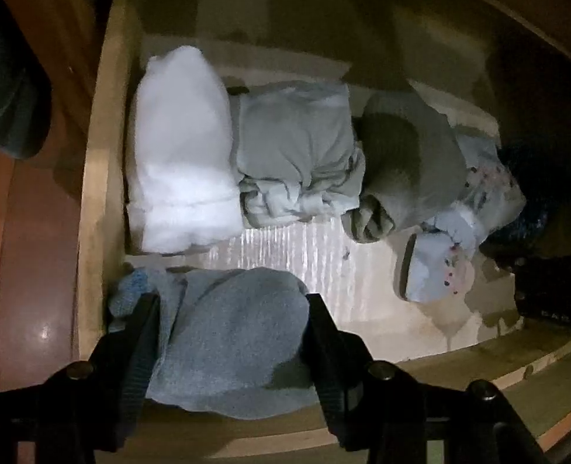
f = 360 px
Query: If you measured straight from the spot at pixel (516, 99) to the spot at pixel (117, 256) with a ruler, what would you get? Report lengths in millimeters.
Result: 380mm
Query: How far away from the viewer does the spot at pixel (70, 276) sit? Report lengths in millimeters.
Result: 397mm
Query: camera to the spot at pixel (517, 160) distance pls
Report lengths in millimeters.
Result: 247mm
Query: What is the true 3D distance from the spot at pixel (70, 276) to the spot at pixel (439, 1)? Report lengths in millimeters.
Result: 503mm
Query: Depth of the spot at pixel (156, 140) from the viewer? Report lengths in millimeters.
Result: 143mm
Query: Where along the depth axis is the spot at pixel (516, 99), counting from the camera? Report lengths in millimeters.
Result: 298mm
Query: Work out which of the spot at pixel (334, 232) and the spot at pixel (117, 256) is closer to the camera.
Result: The spot at pixel (117, 256)
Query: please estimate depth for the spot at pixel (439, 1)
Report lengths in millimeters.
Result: 233mm
